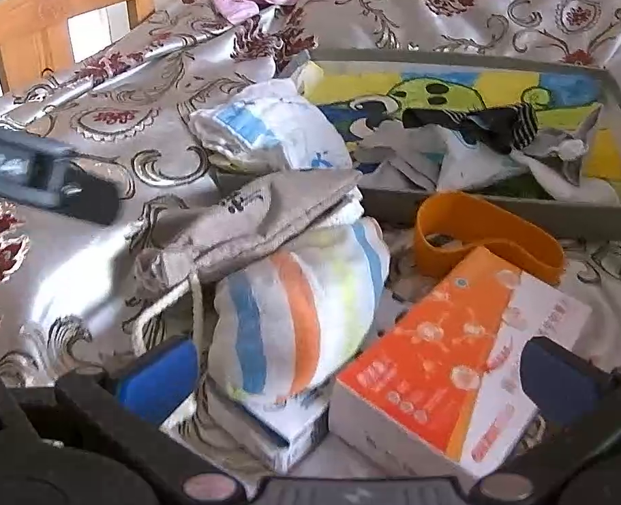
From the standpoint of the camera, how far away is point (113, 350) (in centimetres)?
27.2

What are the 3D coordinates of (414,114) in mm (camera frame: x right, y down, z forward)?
(80, -107, 377)

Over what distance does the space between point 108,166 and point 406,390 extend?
270 mm

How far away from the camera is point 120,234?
1.006 feet

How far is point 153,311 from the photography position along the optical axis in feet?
0.799

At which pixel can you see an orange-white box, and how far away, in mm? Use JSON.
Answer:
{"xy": [463, 359], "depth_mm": 215}

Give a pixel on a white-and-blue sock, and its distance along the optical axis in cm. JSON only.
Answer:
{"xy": [272, 134], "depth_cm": 38.2}

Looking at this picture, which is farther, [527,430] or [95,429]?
[527,430]

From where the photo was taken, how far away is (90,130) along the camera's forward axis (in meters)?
0.365

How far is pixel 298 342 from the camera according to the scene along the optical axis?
0.666ft

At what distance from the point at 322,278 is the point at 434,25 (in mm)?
454

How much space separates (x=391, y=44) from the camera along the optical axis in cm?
55.4

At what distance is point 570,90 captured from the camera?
1.552ft

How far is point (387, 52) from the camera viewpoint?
53.0 cm

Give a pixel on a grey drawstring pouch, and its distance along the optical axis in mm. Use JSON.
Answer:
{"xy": [258, 222], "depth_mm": 289}

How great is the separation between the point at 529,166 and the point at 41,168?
12.66 inches

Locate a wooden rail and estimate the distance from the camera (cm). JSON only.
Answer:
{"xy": [33, 18], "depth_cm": 50.6}

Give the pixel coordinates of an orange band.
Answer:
(490,236)

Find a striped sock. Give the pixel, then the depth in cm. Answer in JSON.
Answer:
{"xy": [299, 311], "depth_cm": 21.4}

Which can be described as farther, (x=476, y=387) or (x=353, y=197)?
(x=353, y=197)

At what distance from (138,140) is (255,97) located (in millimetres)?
103

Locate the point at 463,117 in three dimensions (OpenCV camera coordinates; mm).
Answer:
(119, -105, 374)

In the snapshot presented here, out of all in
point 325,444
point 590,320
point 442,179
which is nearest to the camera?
point 325,444
